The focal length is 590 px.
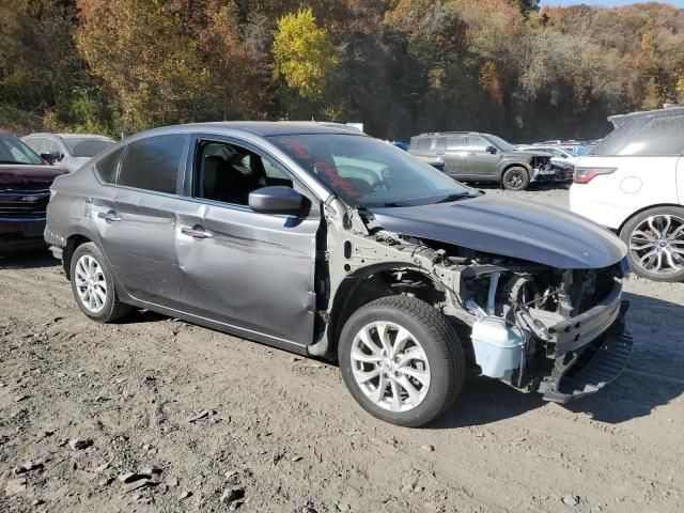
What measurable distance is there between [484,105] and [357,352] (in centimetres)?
5753

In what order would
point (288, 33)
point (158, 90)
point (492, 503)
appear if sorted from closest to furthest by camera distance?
1. point (492, 503)
2. point (158, 90)
3. point (288, 33)

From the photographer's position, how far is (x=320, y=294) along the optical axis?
3.62 m

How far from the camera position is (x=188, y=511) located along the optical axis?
265 cm

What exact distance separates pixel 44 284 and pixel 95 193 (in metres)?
2.15

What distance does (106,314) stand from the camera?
5047mm

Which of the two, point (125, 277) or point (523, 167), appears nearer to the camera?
point (125, 277)

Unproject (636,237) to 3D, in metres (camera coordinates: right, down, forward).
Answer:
(3.29, -0.21, 6.57)

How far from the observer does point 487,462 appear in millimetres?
3041

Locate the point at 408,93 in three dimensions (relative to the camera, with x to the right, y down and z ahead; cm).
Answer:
(589, -1436, 5188)

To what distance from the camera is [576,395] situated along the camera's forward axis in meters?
3.16

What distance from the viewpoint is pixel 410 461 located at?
10.00 ft

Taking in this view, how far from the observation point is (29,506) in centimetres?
270

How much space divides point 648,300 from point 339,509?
170 inches

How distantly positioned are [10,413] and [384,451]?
2291mm

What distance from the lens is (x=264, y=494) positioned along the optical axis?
2.78 m

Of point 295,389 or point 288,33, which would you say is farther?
point 288,33

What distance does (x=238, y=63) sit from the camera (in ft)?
109

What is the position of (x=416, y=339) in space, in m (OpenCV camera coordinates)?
(0.41, 0.45, 3.23)

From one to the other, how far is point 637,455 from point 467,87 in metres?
55.1

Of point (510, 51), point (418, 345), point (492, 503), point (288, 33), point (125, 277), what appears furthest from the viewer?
point (510, 51)

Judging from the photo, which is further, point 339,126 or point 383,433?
point 339,126

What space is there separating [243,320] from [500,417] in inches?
69.2
